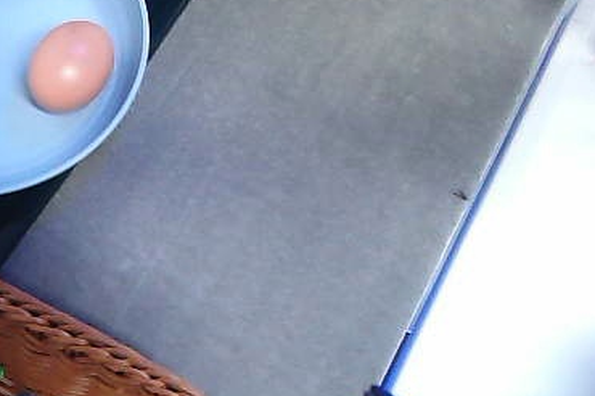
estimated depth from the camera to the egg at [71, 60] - 0.422 metres.
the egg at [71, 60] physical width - 0.049 metres.
